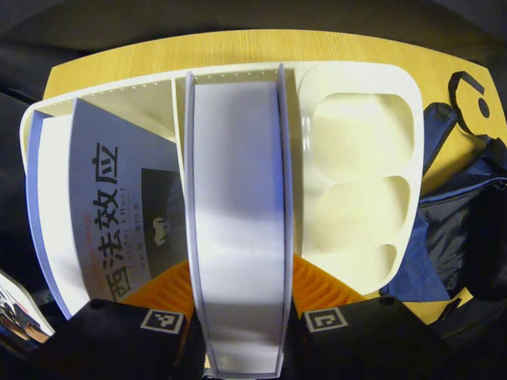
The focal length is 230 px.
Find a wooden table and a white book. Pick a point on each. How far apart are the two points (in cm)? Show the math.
Wooden table: at (233, 47), depth ≈ 30.5 cm
White book: at (236, 197), depth ≈ 8.8 cm
Difference across the image ≈ 20.5 cm
Depth difference = 30.5 - 8.8 = 21.7 cm
Straight-line distance = sqrt(difference across the image^2 + depth difference^2) = sqrt(20.5^2 + 21.7^2) = 29.9 cm
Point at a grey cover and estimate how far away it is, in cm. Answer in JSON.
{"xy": [109, 205], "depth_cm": 9.7}
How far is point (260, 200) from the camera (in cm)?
8.8
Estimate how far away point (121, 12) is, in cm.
22.3
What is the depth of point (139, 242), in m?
0.12
